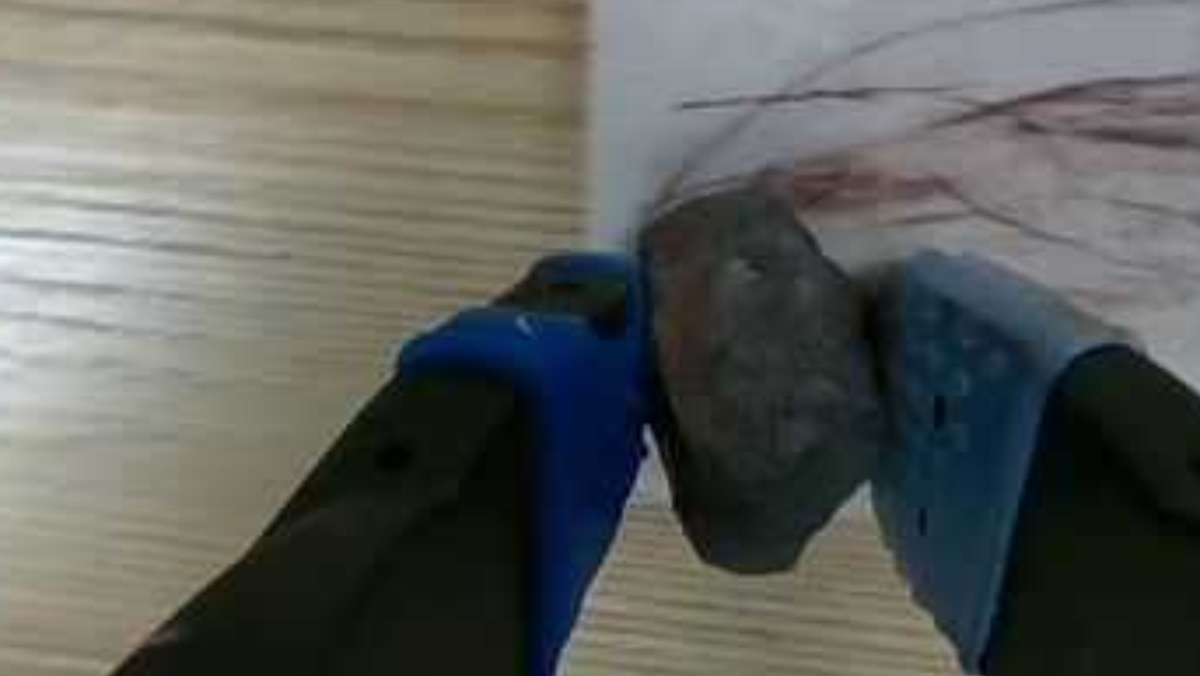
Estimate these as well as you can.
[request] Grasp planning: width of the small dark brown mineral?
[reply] About 1.9 centimeters
